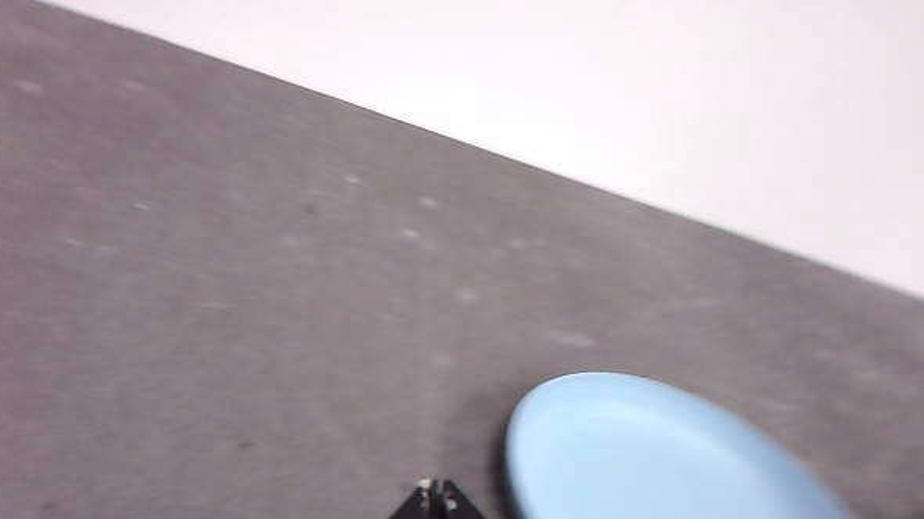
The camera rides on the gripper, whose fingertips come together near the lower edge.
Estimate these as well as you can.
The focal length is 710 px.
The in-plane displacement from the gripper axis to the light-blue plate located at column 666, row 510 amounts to 11.9 cm right and 12.9 cm down.
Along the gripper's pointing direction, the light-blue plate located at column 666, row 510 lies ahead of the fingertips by 20.4 cm.
